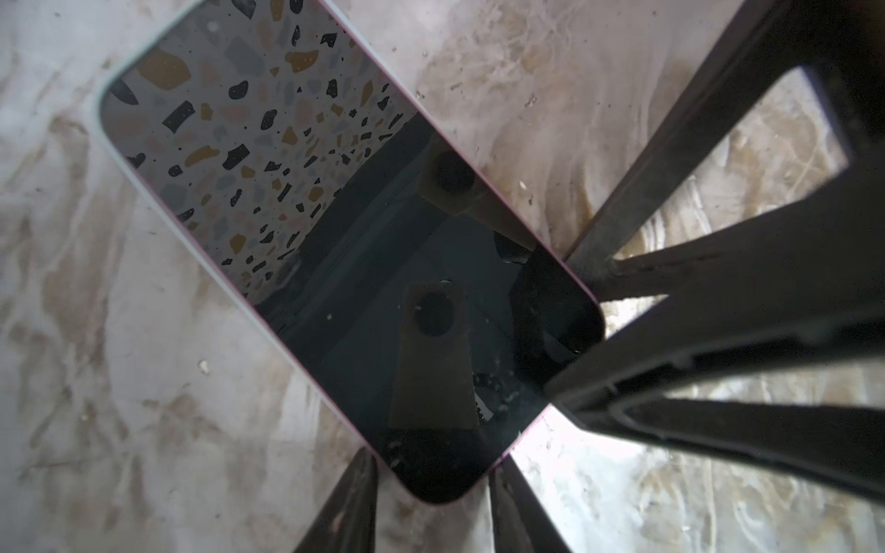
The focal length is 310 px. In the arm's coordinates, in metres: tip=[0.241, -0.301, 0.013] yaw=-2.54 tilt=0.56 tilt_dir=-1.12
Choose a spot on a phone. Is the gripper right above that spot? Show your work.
Phone: pixel (335, 215)
Spot straight below the gripper: (433, 470)
Error right in the picture: about -0.030 m
Error up in the picture: about 0.073 m
Picture right, in the arm's axes = (cos(yaw), sin(yaw)) = (cos(-2.54), sin(-2.54)) = (-0.824, -0.566)
Picture up, in the arm's axes = (-sin(yaw), cos(yaw)) = (0.566, -0.824)
Move = error right * picture right + error up * picture up = -0.030 * (-0.824, -0.566) + 0.073 * (0.566, -0.824) = (0.066, -0.043) m
Goal = tip + move = (0.241, -0.301) + (0.066, -0.043) = (0.307, -0.344) m
Distance to move = sqrt(0.066^2 + (-0.043)^2) = 0.079 m
Lined up (within 0.02 m)? 0.079 >= 0.02, so no
